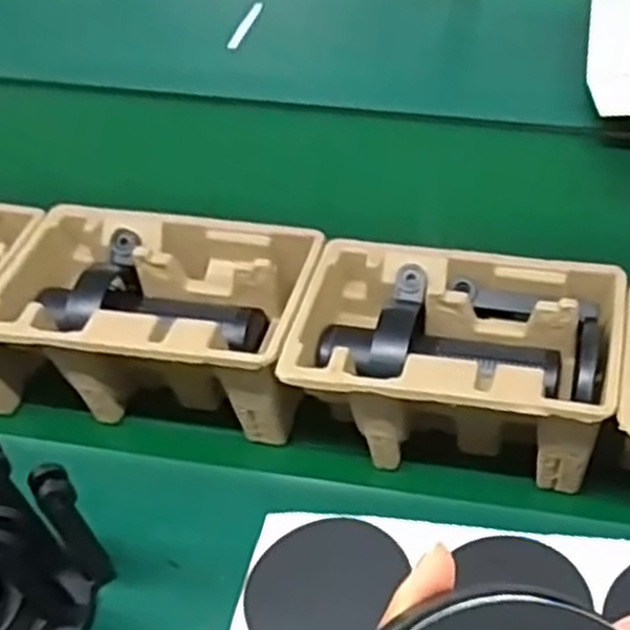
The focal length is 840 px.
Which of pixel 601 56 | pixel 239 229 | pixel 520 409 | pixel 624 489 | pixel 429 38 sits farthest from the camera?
pixel 429 38

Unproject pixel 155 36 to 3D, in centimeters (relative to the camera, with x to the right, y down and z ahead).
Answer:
(-20.7, -37.1, 126.5)

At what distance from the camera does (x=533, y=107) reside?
3.255ft

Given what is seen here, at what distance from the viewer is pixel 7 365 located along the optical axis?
0.711m

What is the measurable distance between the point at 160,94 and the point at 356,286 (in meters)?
0.669

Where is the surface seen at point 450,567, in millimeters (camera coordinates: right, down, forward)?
(36, 67, 214)

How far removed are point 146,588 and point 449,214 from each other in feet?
2.471

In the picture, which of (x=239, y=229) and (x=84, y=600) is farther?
(x=239, y=229)

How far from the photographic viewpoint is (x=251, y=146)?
3.993ft

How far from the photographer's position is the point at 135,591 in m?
0.574

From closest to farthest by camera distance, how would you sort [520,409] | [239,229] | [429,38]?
[520,409]
[239,229]
[429,38]

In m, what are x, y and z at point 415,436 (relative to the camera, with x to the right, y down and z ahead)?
(0.078, 0.094, 0.640)

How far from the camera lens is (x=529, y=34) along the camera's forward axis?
1110 mm

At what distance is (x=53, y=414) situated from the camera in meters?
0.724

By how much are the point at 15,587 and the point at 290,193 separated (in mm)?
793

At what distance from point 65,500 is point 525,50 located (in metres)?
0.840

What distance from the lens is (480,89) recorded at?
42.82 inches

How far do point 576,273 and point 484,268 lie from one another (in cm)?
6.7

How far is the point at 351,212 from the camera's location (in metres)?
1.227

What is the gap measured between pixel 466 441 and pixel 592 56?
21.19 inches

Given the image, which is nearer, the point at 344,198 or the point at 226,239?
the point at 226,239

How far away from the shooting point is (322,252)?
641 mm

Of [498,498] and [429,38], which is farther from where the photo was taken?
[429,38]
